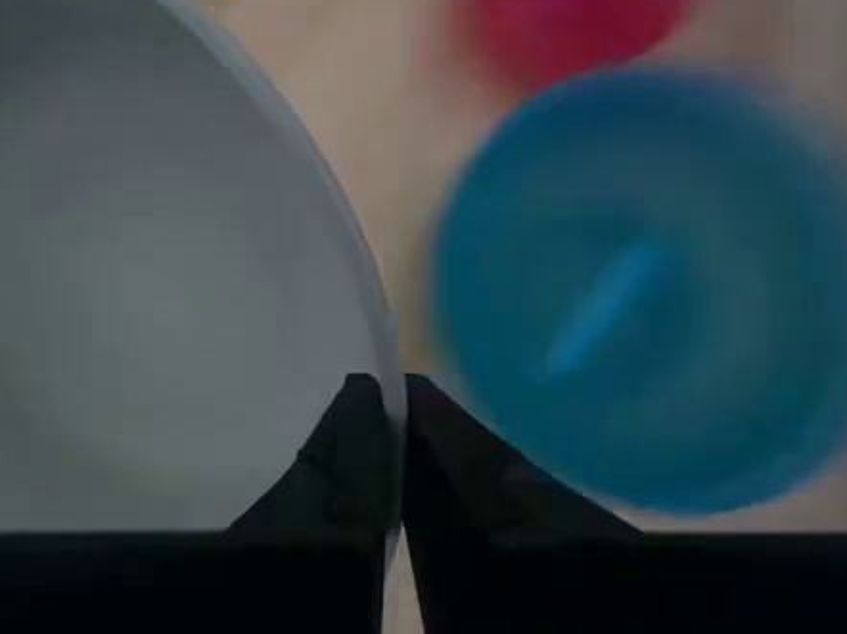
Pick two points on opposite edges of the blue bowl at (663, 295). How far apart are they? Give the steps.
Physical size ≈ 16.9 cm
Edges: (662, 69), (662, 510)
Apparent size = 510 − 69 = 441 px
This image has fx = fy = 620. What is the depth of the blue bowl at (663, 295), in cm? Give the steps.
Distance from the camera = focal length × physical size ÷ apparent size = 620 × 16.9 ÷ 441 = 23.8 cm
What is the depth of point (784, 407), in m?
0.229
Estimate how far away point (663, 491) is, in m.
0.234
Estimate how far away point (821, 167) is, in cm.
22.6
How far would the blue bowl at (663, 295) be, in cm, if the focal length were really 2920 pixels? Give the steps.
Distance from the camera = focal length × physical size ÷ apparent size = 2920 × 16.9 ÷ 441 = 111.9 cm
